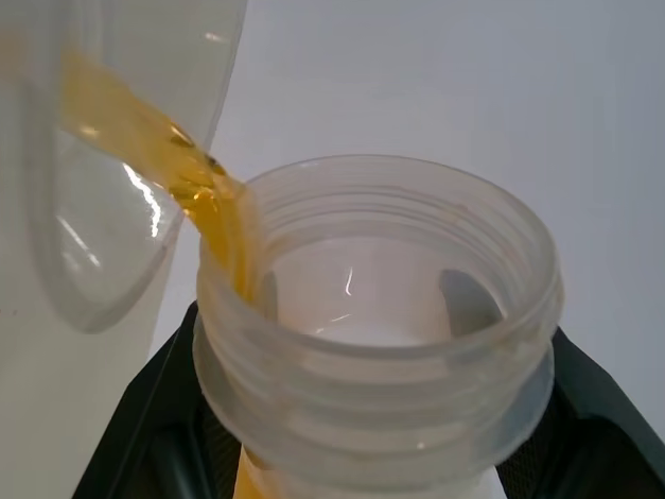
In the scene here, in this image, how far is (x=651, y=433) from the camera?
61 millimetres

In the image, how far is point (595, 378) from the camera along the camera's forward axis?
0.067m

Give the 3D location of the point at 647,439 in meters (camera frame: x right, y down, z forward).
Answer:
(0.045, 0.027, 0.060)

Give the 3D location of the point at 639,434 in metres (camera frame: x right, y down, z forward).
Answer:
(0.044, 0.027, 0.060)

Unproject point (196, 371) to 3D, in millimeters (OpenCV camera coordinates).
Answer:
(-22, 20, 67)

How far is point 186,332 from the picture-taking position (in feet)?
0.232

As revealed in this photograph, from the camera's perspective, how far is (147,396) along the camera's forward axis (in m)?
0.063

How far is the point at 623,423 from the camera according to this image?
0.061 m

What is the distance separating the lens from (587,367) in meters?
0.069

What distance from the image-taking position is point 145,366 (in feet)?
0.220

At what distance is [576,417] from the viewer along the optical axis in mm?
62

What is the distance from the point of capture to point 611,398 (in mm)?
64
